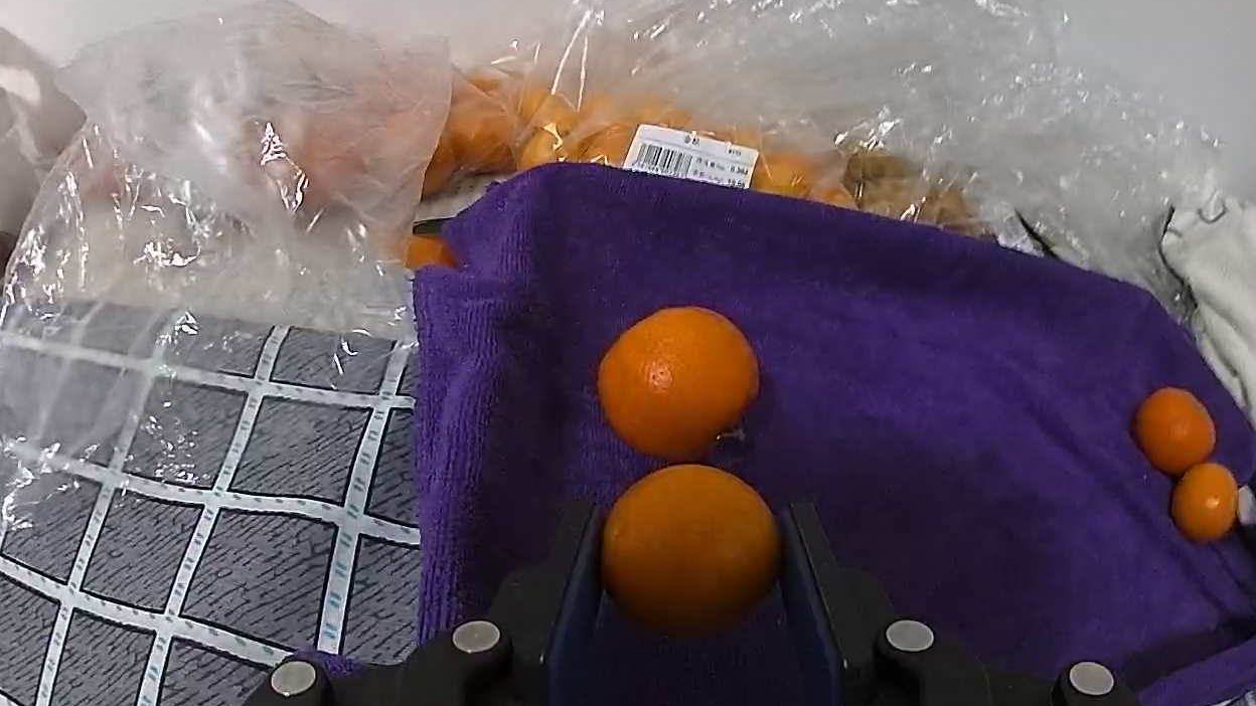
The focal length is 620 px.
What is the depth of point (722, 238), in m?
0.234
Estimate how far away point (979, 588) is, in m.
0.160
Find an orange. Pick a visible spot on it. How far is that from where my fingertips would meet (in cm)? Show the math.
Where the fingertips would meet: pixel (691, 523), depth: about 13.1 cm
Orange: pixel (691, 542), depth: about 10.2 cm
Forward = object depth - fingertip depth = 10.2 - 13.1 = -2.9 cm
Right of the fingertips: about 0.0 cm
Down from the fingertips: about -0.4 cm
Straight-line distance = sqrt(forward^2 + right^2 + down^2) = sqrt((-2.9)^2 + 0.0^2 + (-0.4)^2) = 2.9 cm
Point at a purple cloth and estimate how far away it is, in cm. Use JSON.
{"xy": [954, 392], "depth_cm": 22.5}
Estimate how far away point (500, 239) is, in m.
0.185
